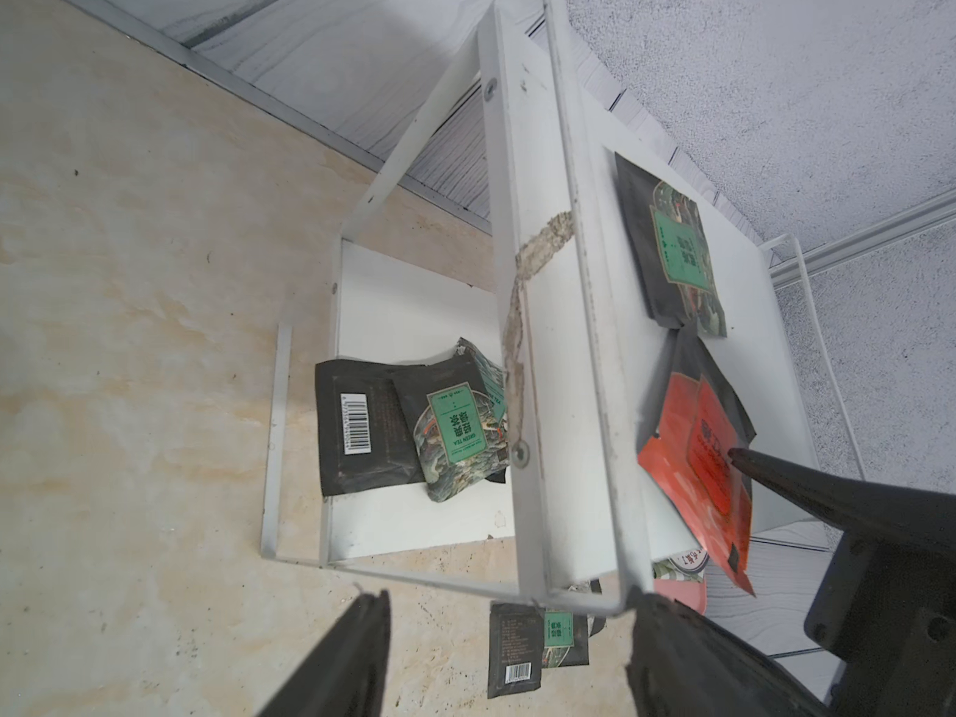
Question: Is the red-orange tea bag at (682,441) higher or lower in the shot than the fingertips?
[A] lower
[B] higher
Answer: [B] higher

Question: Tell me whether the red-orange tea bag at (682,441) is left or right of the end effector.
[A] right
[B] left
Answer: [A] right

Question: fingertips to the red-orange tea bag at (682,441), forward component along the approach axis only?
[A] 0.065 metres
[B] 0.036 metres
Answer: [A] 0.065 metres

